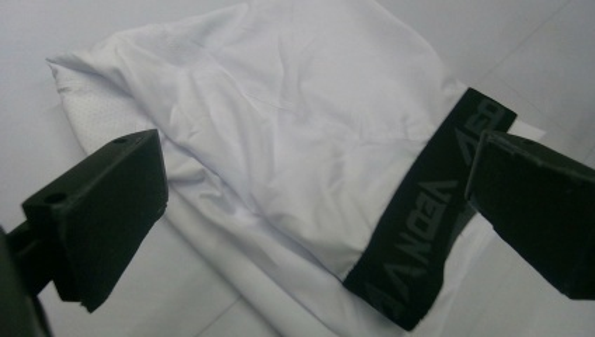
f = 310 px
depth from camera for the waistband seen at [428, 225]
1: 15.8cm 2: 10.2cm
-> 1
Which lies at a shorter distance from the camera: point [190, 169] or the white cloth seen at [281, 120]?
1: the white cloth seen at [281, 120] 2: point [190, 169]
-> 2
What is the depth value of point [16, 170]?
1: 15.9cm 2: 47.7cm 3: 33.1cm 4: 22.9cm
-> 1
Could you estimate how far point [122, 125] is from the camera?
1: 8.7cm 2: 16.0cm
-> 2
